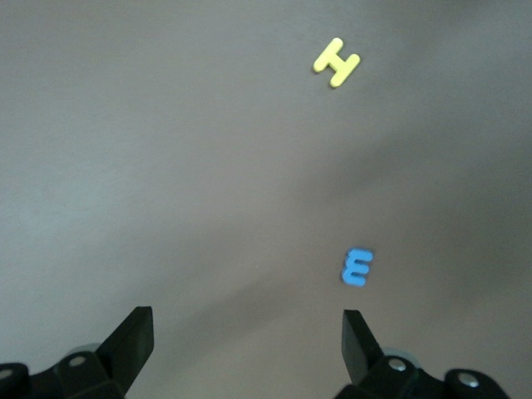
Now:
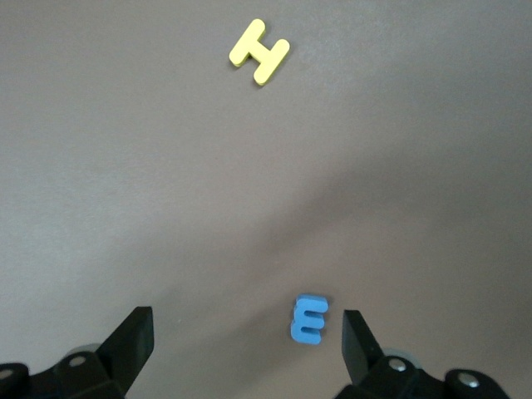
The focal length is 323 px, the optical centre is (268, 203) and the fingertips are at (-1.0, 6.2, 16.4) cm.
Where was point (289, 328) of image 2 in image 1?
[341, 274]
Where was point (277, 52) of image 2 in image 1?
[350, 63]
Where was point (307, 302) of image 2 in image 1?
[357, 253]
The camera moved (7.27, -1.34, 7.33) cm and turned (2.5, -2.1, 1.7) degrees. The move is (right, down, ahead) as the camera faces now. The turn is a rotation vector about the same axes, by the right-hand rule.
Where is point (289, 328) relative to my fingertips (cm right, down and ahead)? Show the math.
Match in image 1: (341, 274)
Lens distortion: small
Without the rotation = (341, 274) rotated by (-2.5, 2.1, -1.7) degrees = (357, 287)
Shift in x = 357 - 289 = 68 px
Pixels from centre = 357 - 268 = 89 px
Depth = (focal length · move right - pixels from centre · move ahead) / shift = (323 · 7.27 - 89 · 7.33) / 68 = (2348.21 - 652.37) / 68 = 1695.84 / 68 = 24.9 cm
Right of the camera = (x - centre x) · depth / focal length = (289 - 268) · 24.9 / 323 = 1.6 cm
Down from the camera = (y - centre y) · depth / focal length = (328 - 203) · 24.9 / 323 = 9.6 cm
Offset = (right, down, depth) - fingertips = (1.6, 9.6, 24.9) - (-1.0, 6.2, 16.4) = (2.6, 3.4, 8.5) cm
Between the fingers? no
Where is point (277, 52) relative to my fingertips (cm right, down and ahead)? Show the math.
Match in image 1: (350, 63)
Lens distortion: small
Without the rotation = (350, 63) rotated by (-2.5, 2.1, -1.7) degrees = (357, 76)
Shift in x = 357 - 277 = 80 px
Pixels from centre = 357 - 268 = 89 px
Depth = (focal length · move right - pixels from centre · move ahead) / shift = (323 · 7.27 - 89 · 7.33) / 80 = (2348.21 - 652.37) / 80 = 1695.84 / 80 = 21.2 cm
Right of the camera = (x - centre x) · depth / focal length = (277 - 268) · 21.2 / 323 = 0.6 cm
Down from the camera = (y - centre y) · depth / focal length = (52 - 203) · 21.2 / 323 = -9.9 cm
Offset = (right, down, depth) - fingertips = (0.6, -9.9, 21.2) - (-1.0, 6.2, 16.4) = (1.6, -16.1, 4.8) cm
Between the fingers? no
